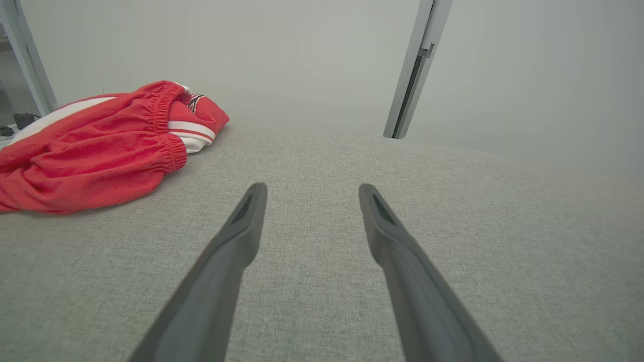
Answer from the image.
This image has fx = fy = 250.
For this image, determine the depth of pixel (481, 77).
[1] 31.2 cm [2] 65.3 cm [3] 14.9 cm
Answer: 2
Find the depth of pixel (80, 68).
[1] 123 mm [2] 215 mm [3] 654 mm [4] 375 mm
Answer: 3
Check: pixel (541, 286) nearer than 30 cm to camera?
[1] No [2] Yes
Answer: 2
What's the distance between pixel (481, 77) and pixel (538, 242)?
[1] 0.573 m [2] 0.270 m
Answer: 1
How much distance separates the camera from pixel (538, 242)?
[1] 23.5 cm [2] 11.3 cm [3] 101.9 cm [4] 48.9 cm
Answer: 1
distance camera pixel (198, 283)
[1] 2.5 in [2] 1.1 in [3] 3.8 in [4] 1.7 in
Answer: 1
